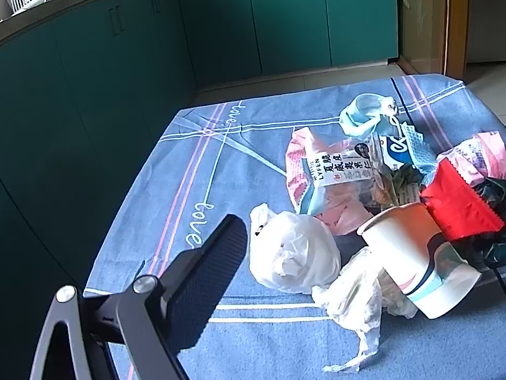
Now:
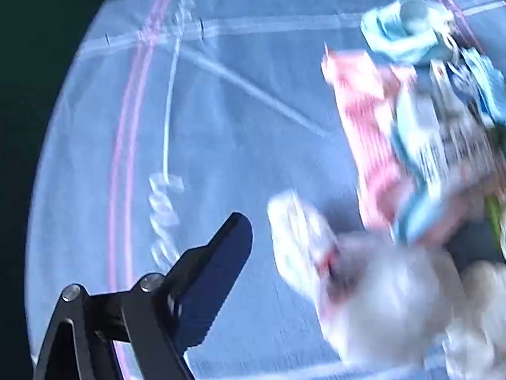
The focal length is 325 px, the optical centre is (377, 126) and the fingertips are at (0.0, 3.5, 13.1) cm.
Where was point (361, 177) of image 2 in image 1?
[288, 186]
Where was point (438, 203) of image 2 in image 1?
[321, 194]
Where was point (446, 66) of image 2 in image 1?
[387, 138]
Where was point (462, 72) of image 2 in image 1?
[401, 140]
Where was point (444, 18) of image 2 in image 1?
[388, 103]
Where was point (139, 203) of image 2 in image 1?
[186, 215]
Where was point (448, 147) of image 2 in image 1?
[326, 162]
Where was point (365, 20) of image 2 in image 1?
[341, 115]
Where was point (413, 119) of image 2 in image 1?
[311, 151]
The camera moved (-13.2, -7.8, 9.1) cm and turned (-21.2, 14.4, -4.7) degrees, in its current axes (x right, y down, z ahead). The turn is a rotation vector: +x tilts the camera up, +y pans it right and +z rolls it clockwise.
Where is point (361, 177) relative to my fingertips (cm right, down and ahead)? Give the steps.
Match in image 1: (288, 186)
Lens distortion: small
Corrected for the turn = (288, 186) rotated by (21.2, -14.4, 4.7) degrees = (190, 52)
Disparity in x = 190 − 361 = -171 px
Pixels from centre = 190 − 377 = -187 px
Depth = (focal length × move right − pixels from centre × move ahead) / disparity = (325 × (-13.2) − (-187) × 9.1) / (-171) = (-4290 − (-1701.7)) / (-171) = -2588.3 / (-171) = 15.1 cm
Right of the camera = (x − centre x) × depth / focal length = (361 − 377) × 15.1 / 325 = -0.7 cm
Down from the camera = (y − centre y) × depth / focal length = (177 − 126) × 15.1 / 325 = 2.4 cm
From the fingertips = (right, down, depth) − fingertips = (-0.7, 2.4, 15.1) − (0.0, 3.5, 13.1) = (-0.7, -1.1, 2.0) cm
Between the fingers? no
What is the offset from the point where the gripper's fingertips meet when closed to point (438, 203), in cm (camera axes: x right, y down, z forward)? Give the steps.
Match in image 1: (321, 194)
Lens distortion: small
Corrected for the turn = (321, 194) rotated by (21.2, -14.4, 4.7) degrees = (230, 63)
Disparity in x = 230 − 438 = -208 px
Pixels from centre = 230 − 377 = -147 px
Depth = (focal length × move right − pixels from centre × move ahead) / disparity = (325 × (-13.2) − (-147) × 9.1) / (-208) = (-4290 − (-1337.7)) / (-208) = -2952.3 / (-208) = 14.2 cm
Right of the camera ≈ 2.8 cm
Down from the camera ≈ 3.5 cm
From the fingertips = (right, down, depth) − fingertips = (2.8, 3.5, 14.2) − (0.0, 3.5, 13.1) = (2.8, 0.0, 1.1) cm
Between the fingers? maybe
